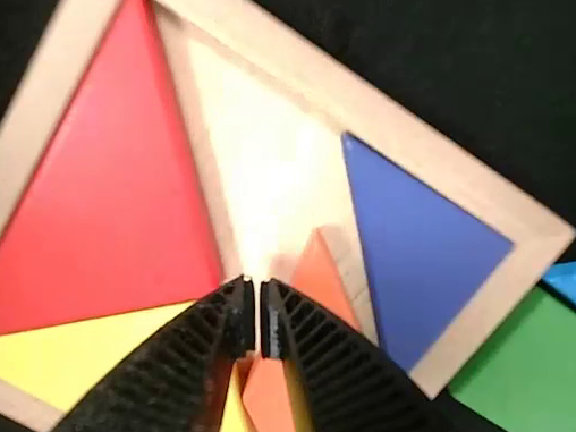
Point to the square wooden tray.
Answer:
[449, 166]

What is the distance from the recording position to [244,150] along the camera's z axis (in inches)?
4.87

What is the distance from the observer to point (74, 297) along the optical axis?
5.14 inches

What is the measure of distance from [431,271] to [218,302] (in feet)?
0.17

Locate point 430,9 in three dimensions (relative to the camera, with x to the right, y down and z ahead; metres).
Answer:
(0.031, -0.046, 0.115)

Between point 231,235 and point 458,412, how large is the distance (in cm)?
8.2

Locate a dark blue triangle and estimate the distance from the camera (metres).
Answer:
[415, 246], 0.125 metres

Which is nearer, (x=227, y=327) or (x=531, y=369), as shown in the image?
(x=227, y=327)

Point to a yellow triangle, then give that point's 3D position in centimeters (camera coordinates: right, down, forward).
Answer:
[59, 353], at (-6.0, 3.6, 13.5)

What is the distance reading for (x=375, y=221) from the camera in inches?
4.88

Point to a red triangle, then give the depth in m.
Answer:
(104, 212), 0.124 m

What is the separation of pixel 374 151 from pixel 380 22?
0.093 feet

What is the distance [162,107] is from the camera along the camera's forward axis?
4.64 inches

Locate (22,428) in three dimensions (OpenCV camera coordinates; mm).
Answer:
(-76, 60, 146)

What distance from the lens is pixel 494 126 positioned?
12.1 centimetres

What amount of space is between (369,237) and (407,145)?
24 mm

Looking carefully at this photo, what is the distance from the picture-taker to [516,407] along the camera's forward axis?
138mm

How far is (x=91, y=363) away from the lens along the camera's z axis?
0.14 meters

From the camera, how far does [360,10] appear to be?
0.379 ft

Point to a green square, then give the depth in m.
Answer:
(540, 371), 0.135 m
